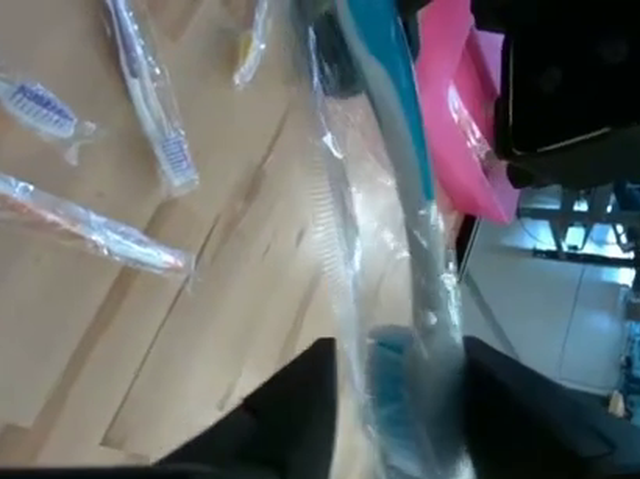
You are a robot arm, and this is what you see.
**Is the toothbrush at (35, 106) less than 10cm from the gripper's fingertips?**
No

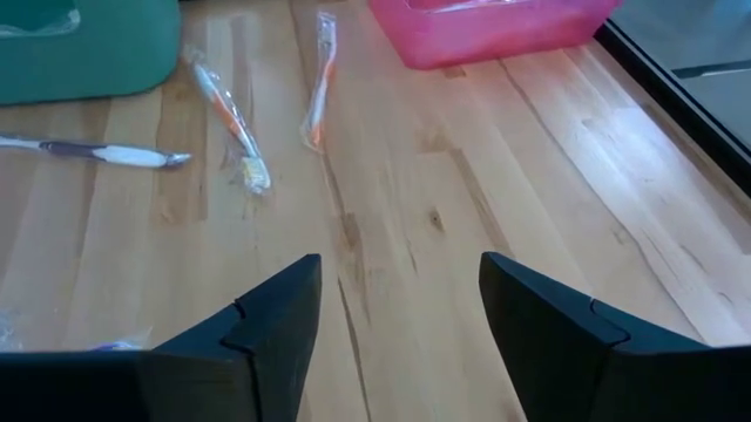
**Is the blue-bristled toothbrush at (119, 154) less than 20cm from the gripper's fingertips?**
No

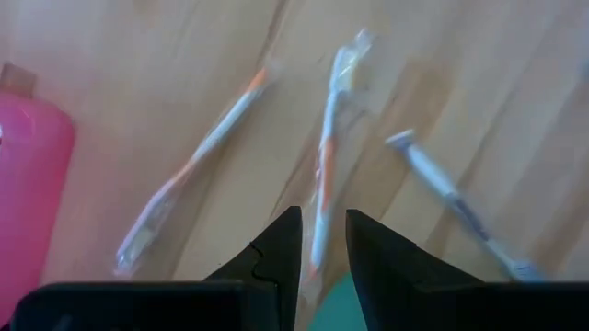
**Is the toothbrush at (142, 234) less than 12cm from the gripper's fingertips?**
No

